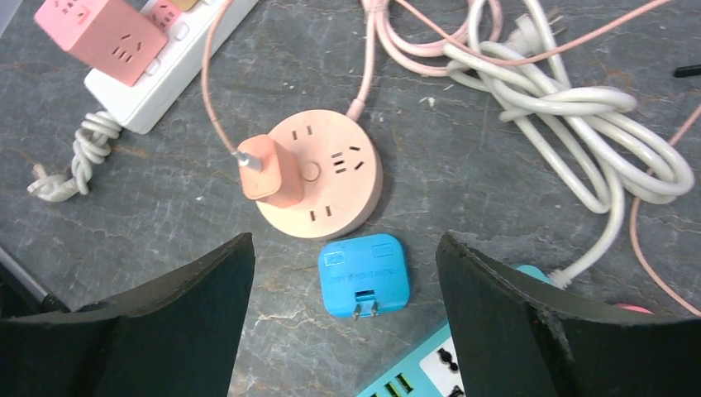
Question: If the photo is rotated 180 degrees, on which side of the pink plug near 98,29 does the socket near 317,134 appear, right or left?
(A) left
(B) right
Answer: (A) left

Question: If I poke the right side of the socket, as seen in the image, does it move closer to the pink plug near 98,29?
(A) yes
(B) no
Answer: (A) yes

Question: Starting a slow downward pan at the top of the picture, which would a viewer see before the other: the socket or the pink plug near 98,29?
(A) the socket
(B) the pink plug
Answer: (B) the pink plug

